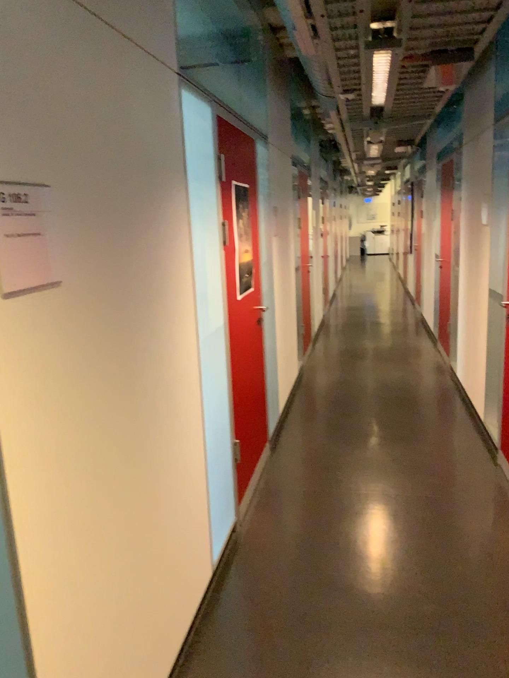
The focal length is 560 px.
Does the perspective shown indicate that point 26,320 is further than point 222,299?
No

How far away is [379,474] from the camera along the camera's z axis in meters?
3.51

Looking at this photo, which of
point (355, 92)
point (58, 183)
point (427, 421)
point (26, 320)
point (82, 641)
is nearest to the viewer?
point (26, 320)

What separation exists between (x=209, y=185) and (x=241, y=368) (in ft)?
3.68

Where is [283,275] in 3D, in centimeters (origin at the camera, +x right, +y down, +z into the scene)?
(25, -47, 466)

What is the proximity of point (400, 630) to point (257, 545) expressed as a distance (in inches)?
32.8

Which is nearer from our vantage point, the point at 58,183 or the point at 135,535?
the point at 58,183

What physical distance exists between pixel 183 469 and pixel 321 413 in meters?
2.68

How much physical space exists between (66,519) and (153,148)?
1.18 metres

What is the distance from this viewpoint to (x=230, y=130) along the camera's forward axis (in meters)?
3.28

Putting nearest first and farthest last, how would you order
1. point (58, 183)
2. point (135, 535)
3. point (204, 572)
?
point (58, 183) → point (135, 535) → point (204, 572)

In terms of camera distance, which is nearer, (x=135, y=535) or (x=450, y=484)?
(x=135, y=535)

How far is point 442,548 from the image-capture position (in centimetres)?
273

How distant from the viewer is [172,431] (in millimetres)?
2023

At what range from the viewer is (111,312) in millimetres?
1535

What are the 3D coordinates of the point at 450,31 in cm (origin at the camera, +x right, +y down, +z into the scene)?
(79, -121, 225)

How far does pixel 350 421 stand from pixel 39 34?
3674mm

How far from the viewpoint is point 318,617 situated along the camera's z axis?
2281 mm

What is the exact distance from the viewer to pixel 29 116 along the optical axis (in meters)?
1.16

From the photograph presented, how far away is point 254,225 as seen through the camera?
356 cm

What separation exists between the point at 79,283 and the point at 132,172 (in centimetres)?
48

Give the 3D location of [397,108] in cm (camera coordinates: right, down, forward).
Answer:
(95, -147, 368)

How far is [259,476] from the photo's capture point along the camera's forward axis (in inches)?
139
